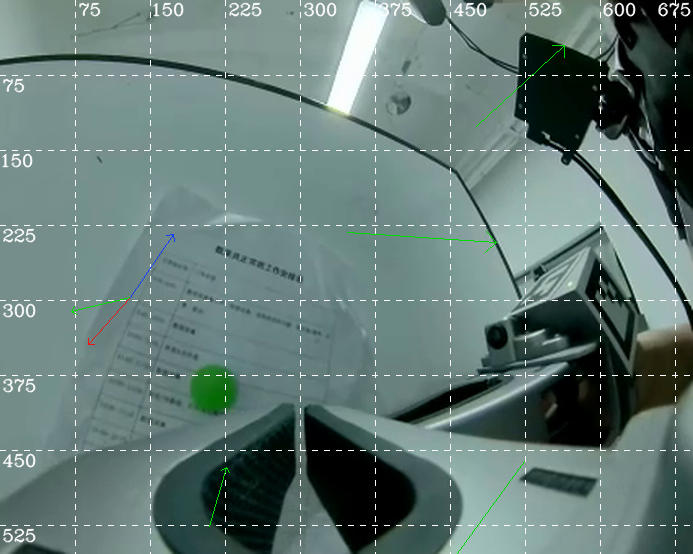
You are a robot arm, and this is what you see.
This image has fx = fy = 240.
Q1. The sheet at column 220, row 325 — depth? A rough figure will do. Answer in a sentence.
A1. The camera sees the sheet at column 220, row 325 at a depth of 0.15m.

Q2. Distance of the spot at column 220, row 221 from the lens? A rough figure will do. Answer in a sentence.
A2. The spot at column 220, row 221 has a depth from the camera of 0.18m.

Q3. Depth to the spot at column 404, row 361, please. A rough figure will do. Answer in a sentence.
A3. The spot at column 404, row 361 is at a depth of 0.23m.

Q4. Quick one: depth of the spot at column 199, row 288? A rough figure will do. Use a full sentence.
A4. The distance between the camera and the spot at column 199, row 288 comes out to 0.15m.

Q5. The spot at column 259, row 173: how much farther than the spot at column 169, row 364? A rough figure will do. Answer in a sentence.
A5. The front-to-back separation from the spot at column 169, row 364 back to the spot at column 259, row 173 is 0.11m.

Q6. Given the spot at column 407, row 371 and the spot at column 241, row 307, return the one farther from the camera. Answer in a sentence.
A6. Of the spot at column 407, row 371 and the spot at column 241, row 307, the more distant from the viewpoint is the spot at column 407, row 371.

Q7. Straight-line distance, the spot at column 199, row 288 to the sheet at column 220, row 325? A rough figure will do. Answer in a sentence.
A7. Going straight from the spot at column 199, row 288 to the sheet at column 220, row 325 covers 0.03m.

